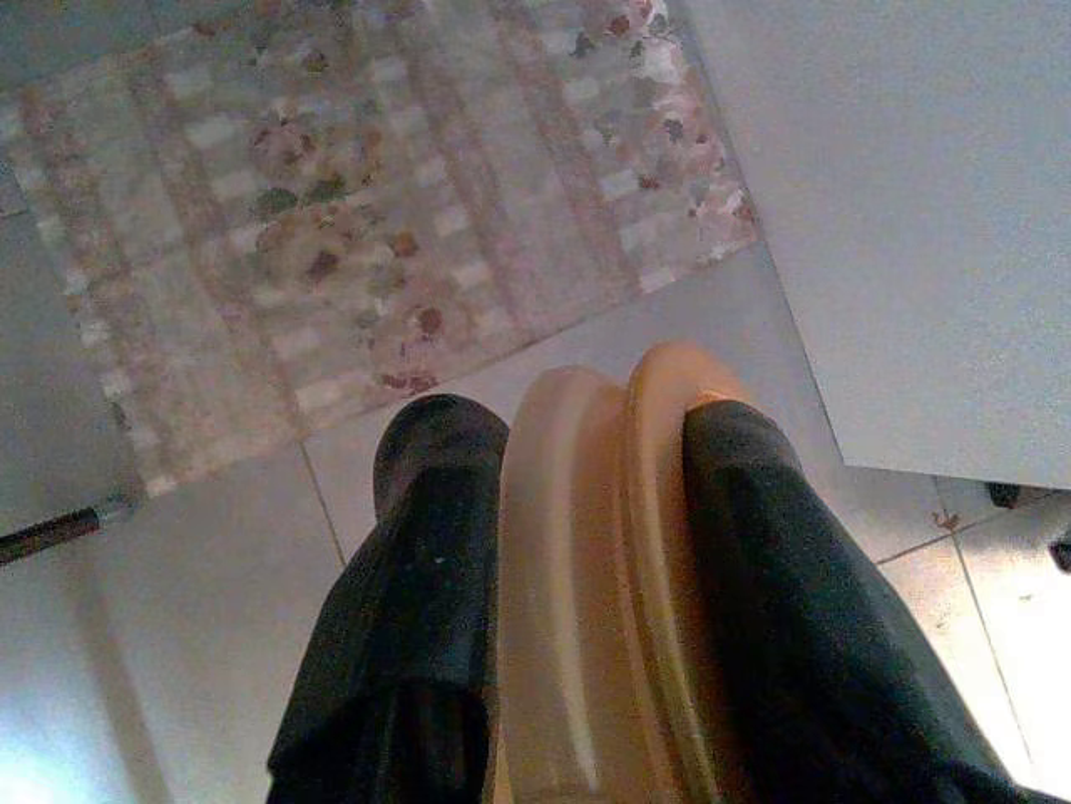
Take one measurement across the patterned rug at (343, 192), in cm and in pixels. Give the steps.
True size ≈ 63.0 cm
Opposite edges: (69, 299), (688, 60)
Size in pixels = √((688 − 69)² + (299 − 60)²) = 664 px
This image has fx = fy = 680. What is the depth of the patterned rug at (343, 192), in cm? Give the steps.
Distance from the camera = focal length × true size ÷ size in pixels = 680 × 63.0 ÷ 664 = 64.5 cm
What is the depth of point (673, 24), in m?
0.67
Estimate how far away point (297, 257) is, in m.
0.63
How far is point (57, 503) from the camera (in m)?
0.61
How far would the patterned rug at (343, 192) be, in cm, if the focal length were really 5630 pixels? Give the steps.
Distance from the camera = focal length × true size ÷ size in pixels = 5630 × 63.0 ÷ 664 = 534.2 cm
